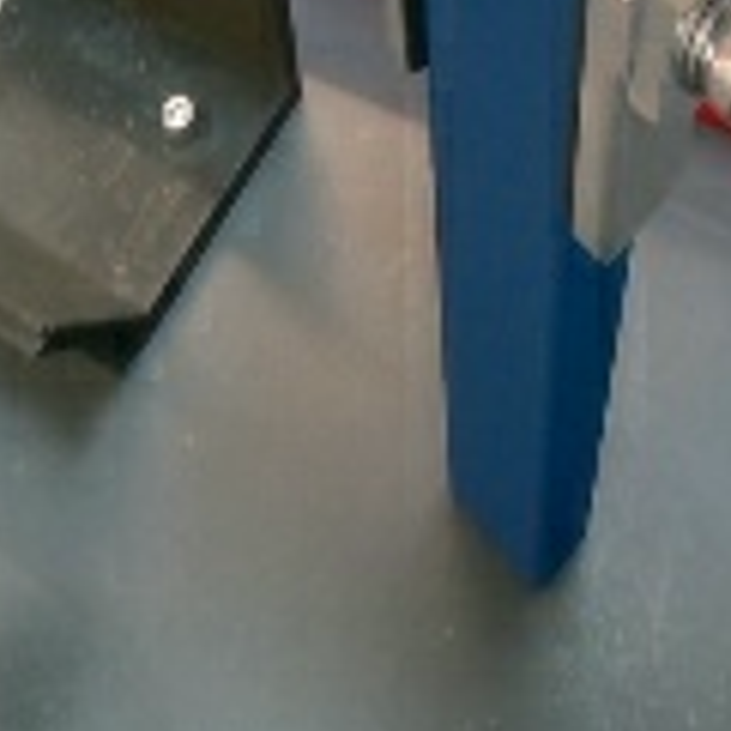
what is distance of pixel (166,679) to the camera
23.3 cm.

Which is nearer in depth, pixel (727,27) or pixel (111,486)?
Pixel (727,27).

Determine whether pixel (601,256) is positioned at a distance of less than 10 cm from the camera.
No.

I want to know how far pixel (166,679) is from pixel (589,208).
14.4 cm.

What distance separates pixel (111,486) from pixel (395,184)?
10.2 cm.

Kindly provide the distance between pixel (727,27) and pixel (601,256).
4.0 cm.

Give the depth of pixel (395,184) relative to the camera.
28.4 cm.

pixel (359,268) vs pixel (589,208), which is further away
Pixel (359,268).

